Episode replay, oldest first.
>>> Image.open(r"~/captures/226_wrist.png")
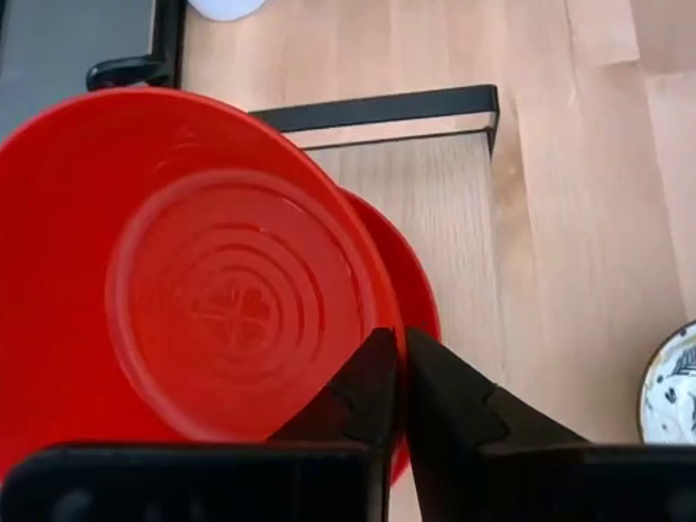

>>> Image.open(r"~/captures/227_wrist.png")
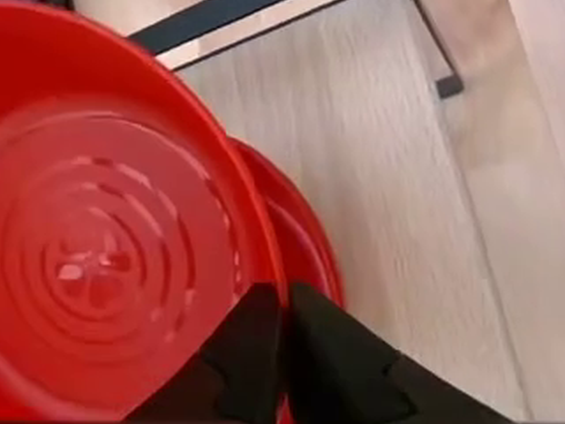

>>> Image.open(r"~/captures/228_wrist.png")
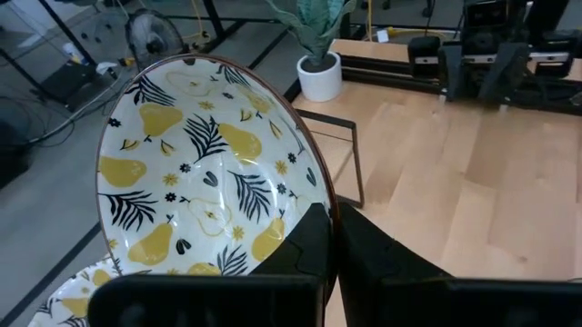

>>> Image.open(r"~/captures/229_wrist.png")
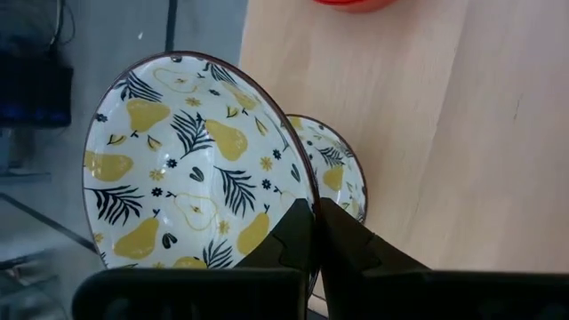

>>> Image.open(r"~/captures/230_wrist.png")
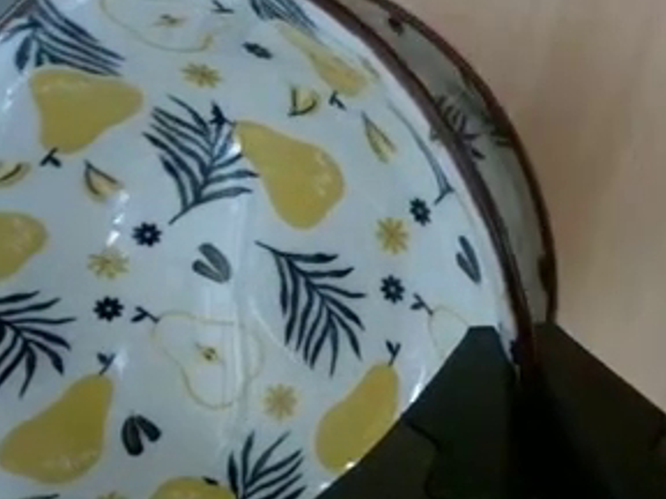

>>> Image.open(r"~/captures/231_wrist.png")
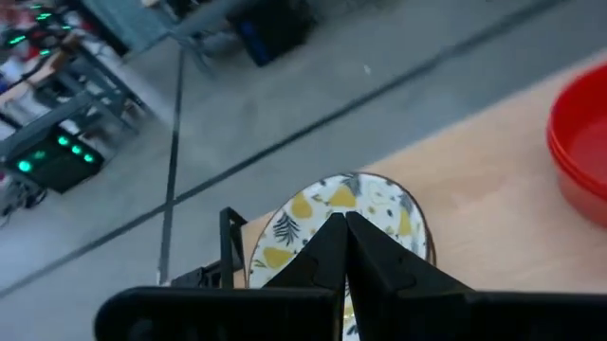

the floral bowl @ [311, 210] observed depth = 24 centimeters
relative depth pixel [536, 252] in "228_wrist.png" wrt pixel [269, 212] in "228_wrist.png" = 24 centimeters
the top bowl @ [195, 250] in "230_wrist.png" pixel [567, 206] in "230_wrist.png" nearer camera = The top bowl @ [195, 250] in "230_wrist.png"
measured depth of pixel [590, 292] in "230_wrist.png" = 34 centimeters
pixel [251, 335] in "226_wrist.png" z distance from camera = 15 centimeters
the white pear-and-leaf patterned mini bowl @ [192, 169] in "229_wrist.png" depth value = 15 centimeters
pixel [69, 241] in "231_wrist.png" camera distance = 217 centimeters
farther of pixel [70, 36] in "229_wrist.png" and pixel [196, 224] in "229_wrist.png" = Pixel [70, 36] in "229_wrist.png"
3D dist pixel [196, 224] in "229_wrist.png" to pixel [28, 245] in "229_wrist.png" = 341 centimeters
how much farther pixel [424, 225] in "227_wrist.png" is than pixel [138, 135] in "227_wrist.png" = 5 centimeters
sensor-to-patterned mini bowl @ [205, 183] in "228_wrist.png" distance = 16 centimeters
